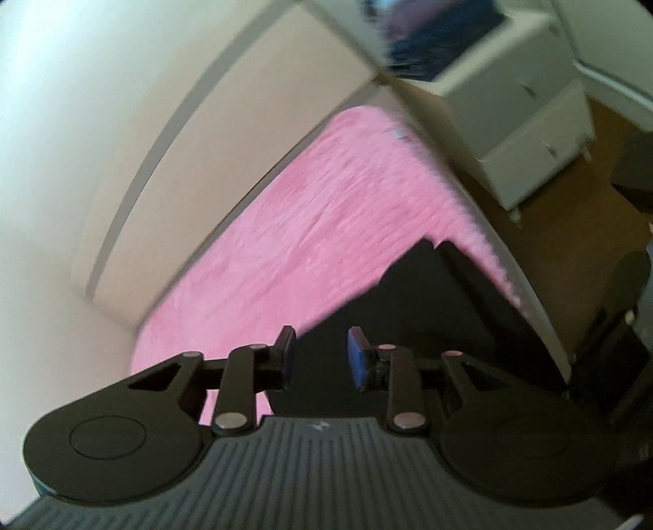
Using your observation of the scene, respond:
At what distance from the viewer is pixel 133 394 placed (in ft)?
0.213

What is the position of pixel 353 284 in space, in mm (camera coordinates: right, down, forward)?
(42, 22, 446)

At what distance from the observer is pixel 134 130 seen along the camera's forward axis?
83.3 cm

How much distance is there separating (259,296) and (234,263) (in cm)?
25.2

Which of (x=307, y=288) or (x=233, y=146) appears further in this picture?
(x=233, y=146)

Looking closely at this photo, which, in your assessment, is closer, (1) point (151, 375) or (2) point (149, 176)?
(1) point (151, 375)

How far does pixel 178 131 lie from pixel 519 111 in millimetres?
994

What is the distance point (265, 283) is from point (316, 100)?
0.557 m

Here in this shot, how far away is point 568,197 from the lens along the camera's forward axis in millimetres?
745

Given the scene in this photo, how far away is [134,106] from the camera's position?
0.798 m

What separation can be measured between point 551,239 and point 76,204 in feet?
5.973

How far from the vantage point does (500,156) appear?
0.687m

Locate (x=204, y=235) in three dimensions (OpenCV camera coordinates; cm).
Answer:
(-46.2, -13.1, 114.8)

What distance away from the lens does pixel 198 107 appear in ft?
2.631

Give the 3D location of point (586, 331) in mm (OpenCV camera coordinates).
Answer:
(671, 159, 569)

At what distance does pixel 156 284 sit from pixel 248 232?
0.749 meters

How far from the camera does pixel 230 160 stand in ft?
3.079

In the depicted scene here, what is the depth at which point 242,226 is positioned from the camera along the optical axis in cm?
95.7

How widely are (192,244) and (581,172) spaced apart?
4.828ft

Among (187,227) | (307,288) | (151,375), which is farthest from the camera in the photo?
(187,227)

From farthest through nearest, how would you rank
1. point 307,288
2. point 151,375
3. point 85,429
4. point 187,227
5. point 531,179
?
point 187,227 > point 531,179 > point 307,288 > point 151,375 > point 85,429

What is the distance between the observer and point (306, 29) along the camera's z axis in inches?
25.80

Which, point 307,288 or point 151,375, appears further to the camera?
point 307,288
